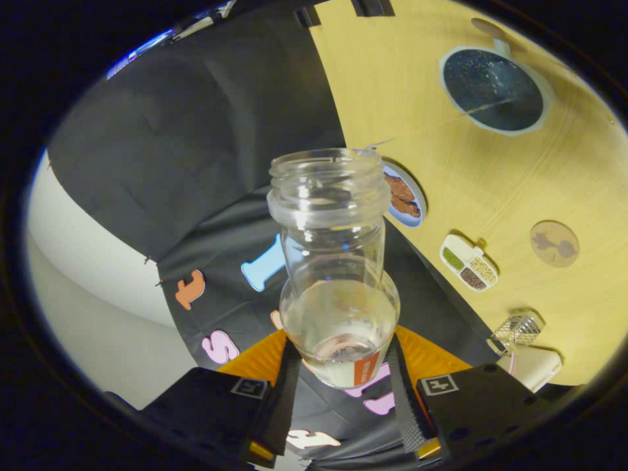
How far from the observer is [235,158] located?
98.0 centimetres

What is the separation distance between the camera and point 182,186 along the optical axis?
0.959m

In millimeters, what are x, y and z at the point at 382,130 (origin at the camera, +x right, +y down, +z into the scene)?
(131, -251, 377)

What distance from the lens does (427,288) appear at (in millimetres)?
661

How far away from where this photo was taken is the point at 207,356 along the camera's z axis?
87.8 centimetres

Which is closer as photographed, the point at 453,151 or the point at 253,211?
the point at 453,151

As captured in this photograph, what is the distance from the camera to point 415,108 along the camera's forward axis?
0.247 meters

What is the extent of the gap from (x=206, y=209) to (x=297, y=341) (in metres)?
1.270

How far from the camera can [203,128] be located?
29.89 inches

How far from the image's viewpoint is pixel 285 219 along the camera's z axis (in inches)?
2.94

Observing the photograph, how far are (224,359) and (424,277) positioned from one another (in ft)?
3.379

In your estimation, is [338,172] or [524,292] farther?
[524,292]

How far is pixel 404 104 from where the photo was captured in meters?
0.260

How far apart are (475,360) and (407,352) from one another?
2.560ft

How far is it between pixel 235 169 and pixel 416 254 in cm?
98.4

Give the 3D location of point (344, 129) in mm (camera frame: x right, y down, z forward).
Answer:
(73, -342, 529)

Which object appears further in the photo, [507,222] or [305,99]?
[305,99]
